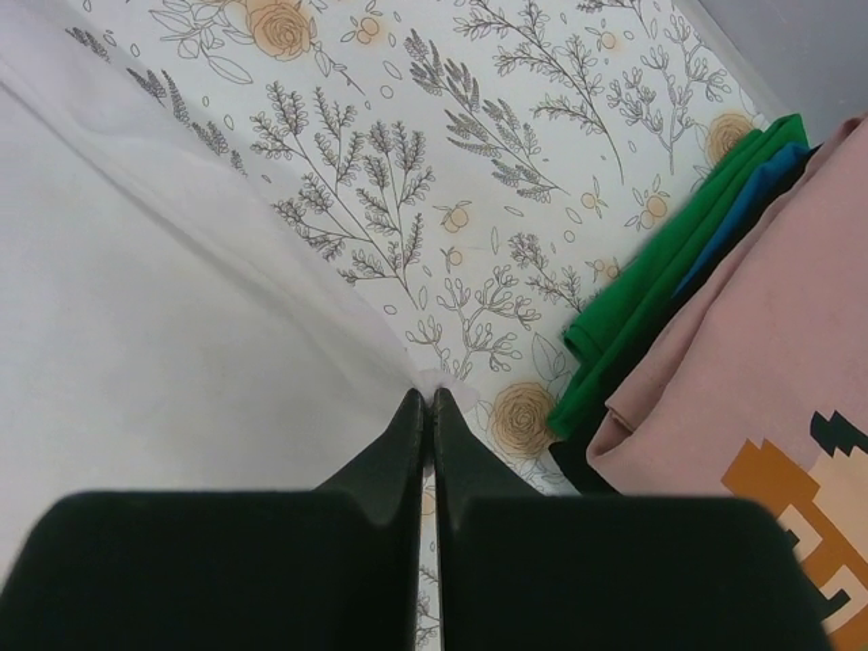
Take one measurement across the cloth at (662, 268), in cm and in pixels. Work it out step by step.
Physical size: about 19.1 cm
Edge pixels: (567, 388), (783, 118)
Apparent size = sqrt((783 - 567)^2 + (388 - 118)^2) = 346 px
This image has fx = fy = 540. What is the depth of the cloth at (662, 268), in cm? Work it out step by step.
Depth = focal length * physical size / apparent size = 540 * 19.1 / 346 = 29.8 cm
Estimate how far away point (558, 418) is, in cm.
26.4
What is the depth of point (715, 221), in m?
0.282
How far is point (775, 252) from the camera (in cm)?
22.0
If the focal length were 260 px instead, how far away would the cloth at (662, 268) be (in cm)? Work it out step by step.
Depth = focal length * physical size / apparent size = 260 * 19.1 / 346 = 14.4 cm
